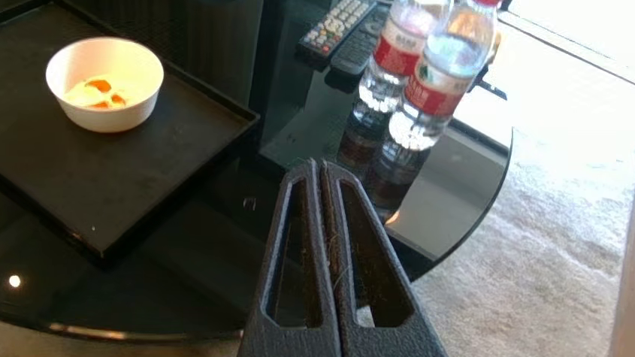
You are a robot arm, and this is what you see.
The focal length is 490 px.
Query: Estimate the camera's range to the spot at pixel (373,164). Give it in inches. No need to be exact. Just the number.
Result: 23
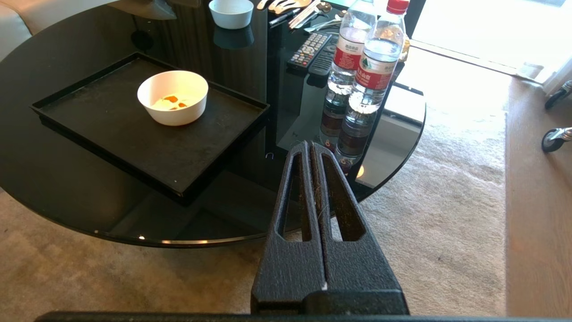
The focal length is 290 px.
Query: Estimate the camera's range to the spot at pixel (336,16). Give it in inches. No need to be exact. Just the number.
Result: 34
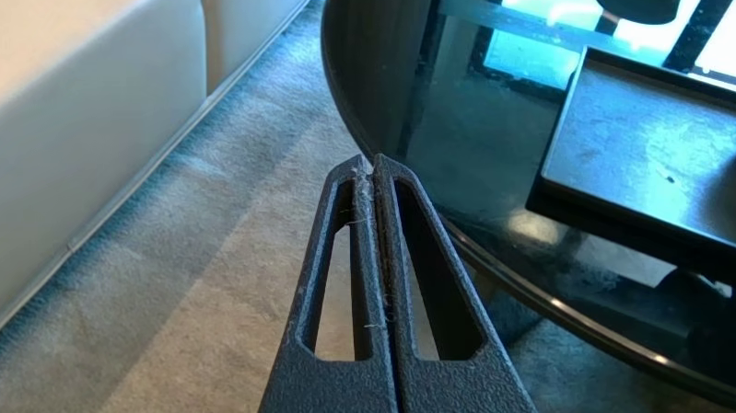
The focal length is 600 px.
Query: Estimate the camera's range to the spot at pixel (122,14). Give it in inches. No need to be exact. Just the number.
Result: 29
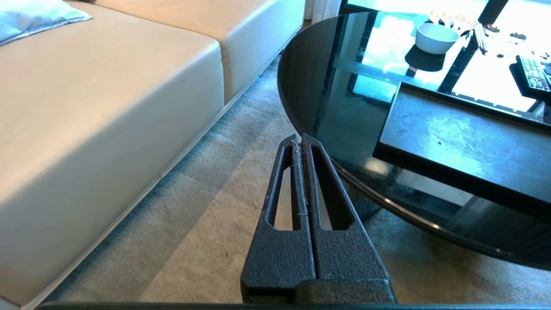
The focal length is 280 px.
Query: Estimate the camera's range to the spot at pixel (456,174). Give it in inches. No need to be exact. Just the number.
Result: 20
